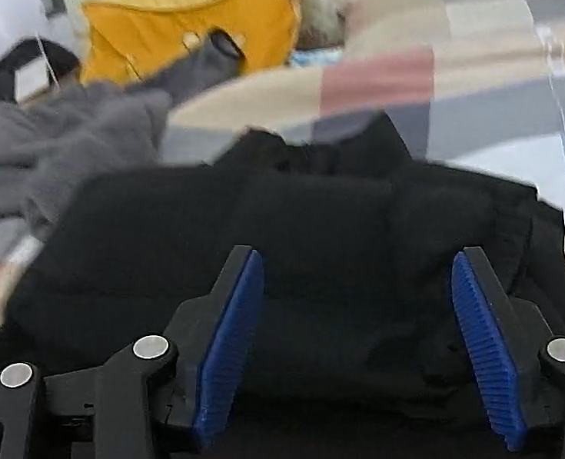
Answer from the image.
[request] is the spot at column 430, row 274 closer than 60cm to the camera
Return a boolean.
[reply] true
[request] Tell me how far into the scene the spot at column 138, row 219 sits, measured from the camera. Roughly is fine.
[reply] That's 35cm.
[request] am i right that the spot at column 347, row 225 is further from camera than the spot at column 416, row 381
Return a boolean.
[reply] true
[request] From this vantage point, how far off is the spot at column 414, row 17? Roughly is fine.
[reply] Around 86cm.
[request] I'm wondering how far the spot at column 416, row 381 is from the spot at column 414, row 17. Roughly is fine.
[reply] That's roughly 81cm.
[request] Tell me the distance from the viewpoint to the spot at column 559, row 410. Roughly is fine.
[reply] 7cm from the camera.
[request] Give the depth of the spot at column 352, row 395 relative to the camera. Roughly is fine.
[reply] The spot at column 352, row 395 sits about 27cm away.
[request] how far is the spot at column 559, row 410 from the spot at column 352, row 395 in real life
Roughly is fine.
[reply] Looks like 21cm.
